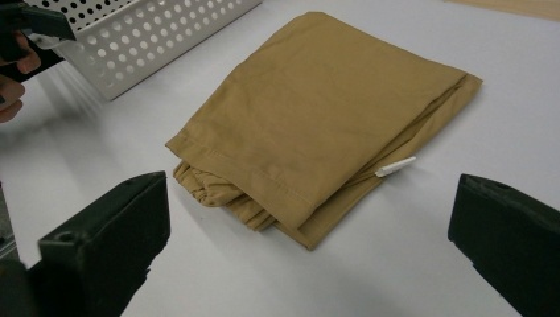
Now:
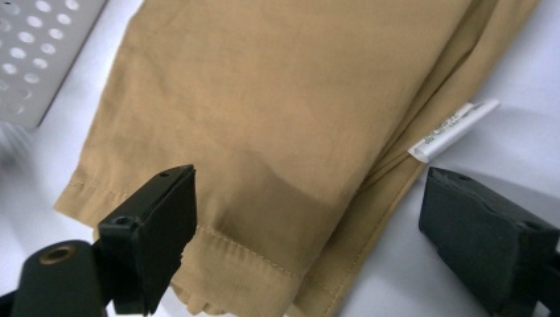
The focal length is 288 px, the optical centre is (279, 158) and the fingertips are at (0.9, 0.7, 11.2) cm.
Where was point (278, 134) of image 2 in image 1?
[314, 146]
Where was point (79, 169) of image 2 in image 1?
[185, 130]
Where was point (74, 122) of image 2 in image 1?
[148, 106]
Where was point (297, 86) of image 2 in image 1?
[329, 129]
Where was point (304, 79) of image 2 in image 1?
[333, 127]
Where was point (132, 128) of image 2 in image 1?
[224, 120]
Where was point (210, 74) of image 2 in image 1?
[279, 109]
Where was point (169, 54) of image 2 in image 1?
[256, 91]
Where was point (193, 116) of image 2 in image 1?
[263, 126]
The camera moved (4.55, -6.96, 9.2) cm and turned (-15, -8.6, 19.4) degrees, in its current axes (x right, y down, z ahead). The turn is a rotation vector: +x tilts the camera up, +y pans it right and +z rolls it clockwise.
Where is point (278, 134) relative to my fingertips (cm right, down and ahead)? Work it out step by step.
Same point in image 1: (314, 146)
Lens distortion: small
Without the rotation = (314, 146) rotated by (15, 8.6, -19.4) degrees = (342, 48)
Shift in y = 48 − 134 = -86 px
Pixels from centre = 48 − 158 = -110 px
Depth = (focal length × move down − pixels from centre × move ahead) ÷ shift = (288 × (-6.96) − (-110) × 9.2) ÷ (-86) = (-2004.48 − (-1012)) ÷ (-86) = -992.48 ÷ (-86) = 11.5 cm
Right of the camera = (x − centre x) × depth ÷ focal length = (278 − 279) × 11.5 ÷ 288 = 0.0 cm
Down from the camera = (y − centre y) × depth ÷ focal length = (134 − 158) × 11.5 ÷ 288 = -1.0 cm
From the fingertips = (right, down, depth) − fingertips = (0.0, -1.0, 11.5) − (0.9, 0.7, 11.2) = (-0.9, -1.7, 0.3) cm
Between the fingers? maybe
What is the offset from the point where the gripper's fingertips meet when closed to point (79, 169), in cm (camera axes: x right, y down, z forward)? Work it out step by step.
Same point in image 1: (185, 130)
Lens distortion: small
Without the rotation = (185, 130) rotated by (15, 8.6, -19.4) degrees = (210, 81)
Shift in x = 210 − 79 = 131 px
Pixels from centre = 210 − 279 = -69 px
Depth = (focal length × move right − pixels from centre × move ahead) ÷ shift = (288 × 4.55 − (-69) × 9.2) ÷ 131 = (1310.4 − (-634.8)) ÷ 131 = 1945.2 ÷ 131 = 14.8 cm
Right of the camera = (x − centre x) × depth ÷ focal length = (79 − 279) × 14.8 ÷ 288 = -10.3 cm
Down from the camera = (y − centre y) × depth ÷ focal length = (169 − 158) × 14.8 ÷ 288 = 0.6 cm
From the fingertips = (right, down, depth) − fingertips = (-10.3, 0.6, 14.8) − (0.9, 0.7, 11.2) = (-11.2, -0.1, 3.6) cm
Between the fingers? no
